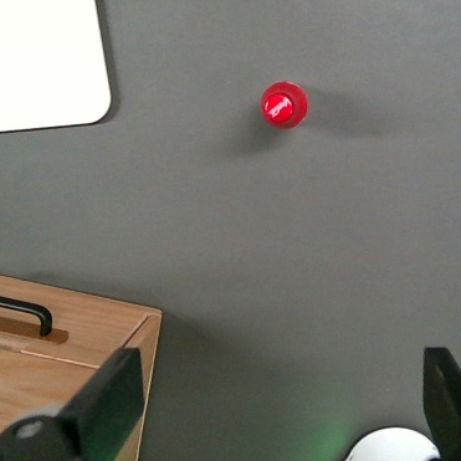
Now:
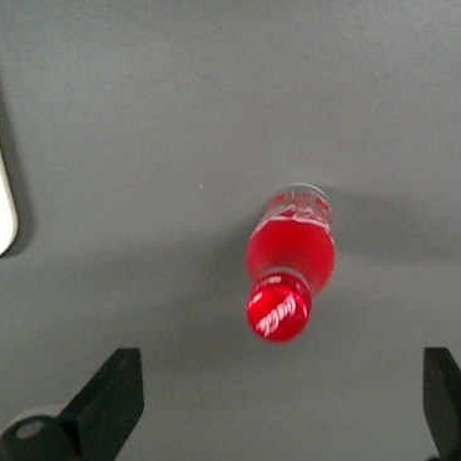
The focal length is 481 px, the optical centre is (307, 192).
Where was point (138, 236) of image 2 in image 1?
[187, 112]
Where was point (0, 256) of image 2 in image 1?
[99, 120]
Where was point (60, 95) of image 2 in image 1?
[144, 19]
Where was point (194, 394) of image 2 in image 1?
[215, 218]
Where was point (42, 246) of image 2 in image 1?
[126, 116]
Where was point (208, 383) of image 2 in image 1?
[225, 210]
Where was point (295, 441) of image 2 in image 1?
[278, 252]
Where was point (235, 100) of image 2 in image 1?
[252, 28]
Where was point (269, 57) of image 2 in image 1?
[274, 3]
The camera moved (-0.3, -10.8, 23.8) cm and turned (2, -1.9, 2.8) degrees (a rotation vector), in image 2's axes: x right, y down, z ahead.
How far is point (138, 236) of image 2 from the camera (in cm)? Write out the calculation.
In image 1: (187, 112)
Lens distortion: small
Corrected for the turn = (187, 112) rotated by (-2, 1.9, -2.8) degrees = (201, 135)
Disparity in y = 135 - 236 = -101 px
Pixels from centre = 135 - 192 = -57 px
Depth = (focal length * move down - pixels from centre * move ahead) / disparity = (481 * (-10.8) - (-57) * 23.8) / (-101) = (-5194.8 - (-1356.6)) / (-101) = -3838.2 / (-101) = 38.0 cm
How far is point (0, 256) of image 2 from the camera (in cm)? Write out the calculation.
In image 1: (99, 120)
Lens distortion: small
Corrected for the turn = (99, 120) rotated by (-2, 1.9, -2.8) degrees = (116, 148)
Disparity in x = 116 - 0 = 116 px
Pixels from centre = 116 - 307 = -191 px
Depth = (focal length * move right - pixels from centre * move ahead) / disparity = (481 * (-0.3) - (-191) * 23.8) / 116 = (-144.3 - (-4545.8)) / 116 = 4401.5 / 116 = 37.9 cm
